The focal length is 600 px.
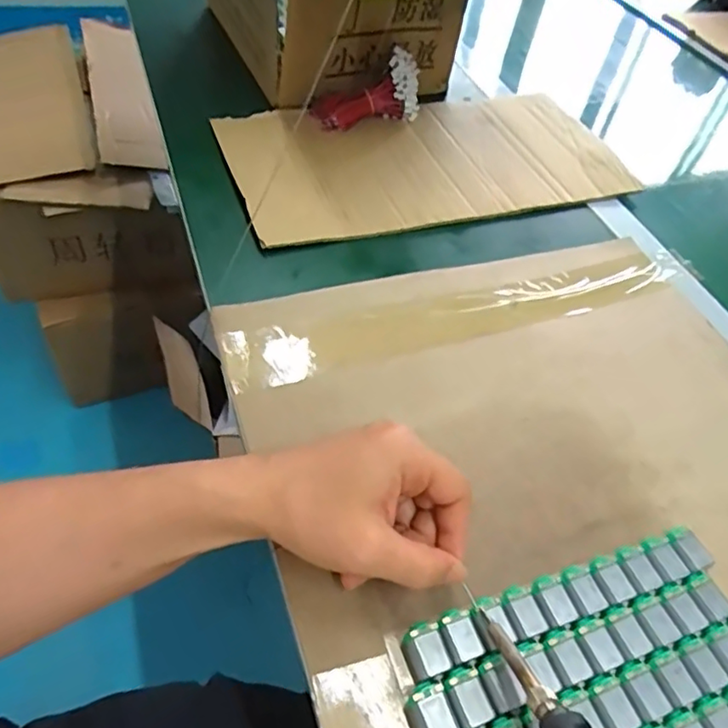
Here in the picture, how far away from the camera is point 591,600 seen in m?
0.34

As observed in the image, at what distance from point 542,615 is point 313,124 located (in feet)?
1.69

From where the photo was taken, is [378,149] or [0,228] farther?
[0,228]

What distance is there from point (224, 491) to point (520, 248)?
365 mm

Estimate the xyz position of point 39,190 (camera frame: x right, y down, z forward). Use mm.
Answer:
(-521, -278, 971)

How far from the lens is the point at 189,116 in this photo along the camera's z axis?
0.61 metres

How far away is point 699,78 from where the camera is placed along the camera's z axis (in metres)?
1.13

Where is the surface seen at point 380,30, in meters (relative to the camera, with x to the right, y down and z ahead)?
(0.017, -0.343, 0.618)

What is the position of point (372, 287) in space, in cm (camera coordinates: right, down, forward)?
(0.7, -6.4, 49.7)

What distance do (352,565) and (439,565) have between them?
0.155ft

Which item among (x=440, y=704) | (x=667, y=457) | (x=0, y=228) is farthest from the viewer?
(x=0, y=228)

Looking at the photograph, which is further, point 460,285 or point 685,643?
point 460,285

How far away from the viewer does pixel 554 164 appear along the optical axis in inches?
24.59

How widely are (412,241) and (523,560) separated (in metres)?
0.30

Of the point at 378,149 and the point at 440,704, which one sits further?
the point at 378,149

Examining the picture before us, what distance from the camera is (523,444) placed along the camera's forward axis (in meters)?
0.42

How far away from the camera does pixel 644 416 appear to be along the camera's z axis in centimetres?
44.2

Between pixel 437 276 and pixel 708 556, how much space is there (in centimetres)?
28.3

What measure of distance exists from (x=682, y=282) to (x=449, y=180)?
0.23 metres

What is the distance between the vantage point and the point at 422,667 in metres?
0.31

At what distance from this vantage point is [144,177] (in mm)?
990

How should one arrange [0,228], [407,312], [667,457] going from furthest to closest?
[0,228]
[407,312]
[667,457]

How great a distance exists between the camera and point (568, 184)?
1.983 feet
